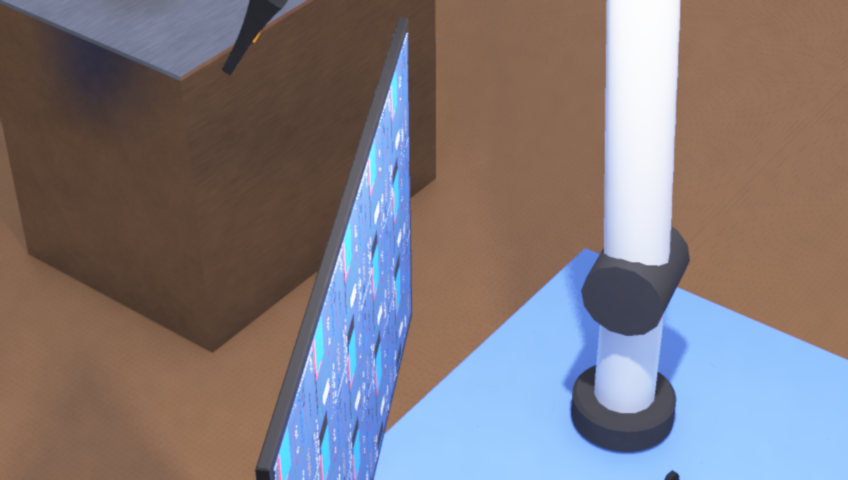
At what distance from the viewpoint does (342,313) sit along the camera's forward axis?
105.4 centimetres

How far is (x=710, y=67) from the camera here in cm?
333.0

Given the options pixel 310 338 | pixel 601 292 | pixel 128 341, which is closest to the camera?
pixel 310 338

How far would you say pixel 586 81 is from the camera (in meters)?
3.288

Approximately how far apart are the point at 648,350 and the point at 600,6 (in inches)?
86.44

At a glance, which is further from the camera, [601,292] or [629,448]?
[629,448]

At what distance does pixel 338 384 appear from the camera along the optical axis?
1062 mm

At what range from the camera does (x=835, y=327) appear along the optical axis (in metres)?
2.653

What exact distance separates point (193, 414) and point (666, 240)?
4.205 ft

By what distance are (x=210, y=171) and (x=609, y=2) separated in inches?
49.51

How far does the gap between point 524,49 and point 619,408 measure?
198.7 cm

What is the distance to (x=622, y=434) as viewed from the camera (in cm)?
148.4

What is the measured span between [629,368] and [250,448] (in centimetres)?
109.5

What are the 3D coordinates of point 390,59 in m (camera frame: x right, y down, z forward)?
(-0.026, -0.140, 1.204)

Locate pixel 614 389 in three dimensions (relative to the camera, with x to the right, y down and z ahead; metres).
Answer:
(0.181, 0.142, 1.482)

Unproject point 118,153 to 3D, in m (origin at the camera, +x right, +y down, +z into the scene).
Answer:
(-0.486, -0.138, 2.476)

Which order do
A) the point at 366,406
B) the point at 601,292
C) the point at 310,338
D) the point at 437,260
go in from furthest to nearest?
the point at 437,260, the point at 601,292, the point at 366,406, the point at 310,338

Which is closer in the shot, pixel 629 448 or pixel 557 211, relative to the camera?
pixel 629 448

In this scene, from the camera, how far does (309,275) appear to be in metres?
2.760

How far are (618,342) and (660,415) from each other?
3.87 inches

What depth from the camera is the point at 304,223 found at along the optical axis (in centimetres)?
268.6

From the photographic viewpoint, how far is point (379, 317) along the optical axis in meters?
1.232
